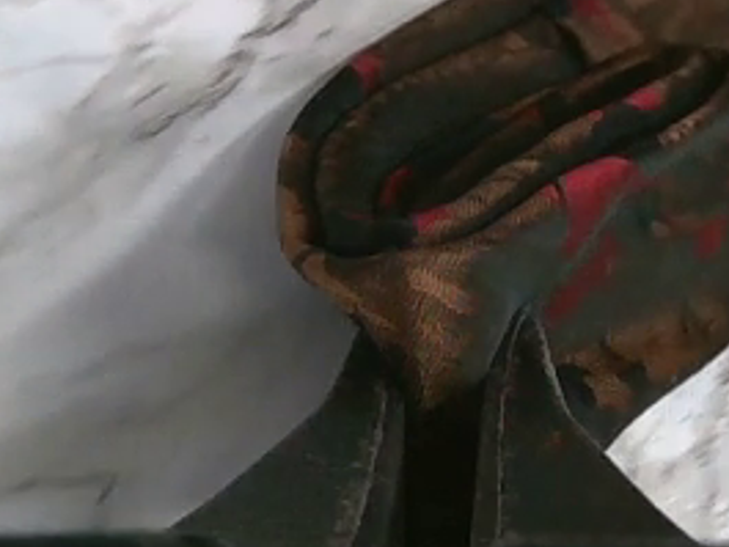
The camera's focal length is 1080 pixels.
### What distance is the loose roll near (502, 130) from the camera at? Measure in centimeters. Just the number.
16.4

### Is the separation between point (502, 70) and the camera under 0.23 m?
Yes.

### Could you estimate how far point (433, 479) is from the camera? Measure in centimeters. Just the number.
12.0

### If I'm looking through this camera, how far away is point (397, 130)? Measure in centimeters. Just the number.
16.7

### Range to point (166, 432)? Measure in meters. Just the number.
0.169

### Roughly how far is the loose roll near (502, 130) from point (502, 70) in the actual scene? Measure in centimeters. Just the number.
1.7

